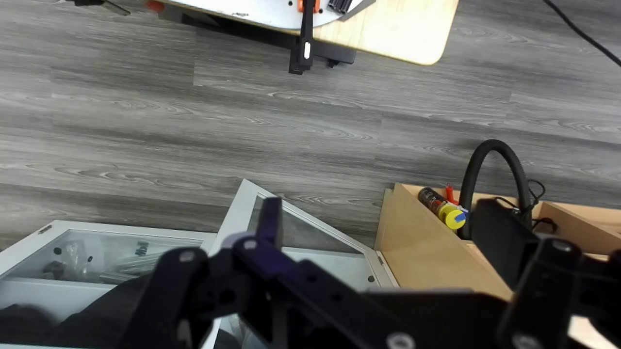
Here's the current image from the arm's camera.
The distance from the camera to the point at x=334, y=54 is 130 centimetres.
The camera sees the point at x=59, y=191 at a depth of 147 centimetres.
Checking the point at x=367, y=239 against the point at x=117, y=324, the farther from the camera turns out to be the point at x=367, y=239.
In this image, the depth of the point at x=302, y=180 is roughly 153 centimetres.
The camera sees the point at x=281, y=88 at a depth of 143 centimetres.
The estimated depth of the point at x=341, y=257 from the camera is 148 centimetres.
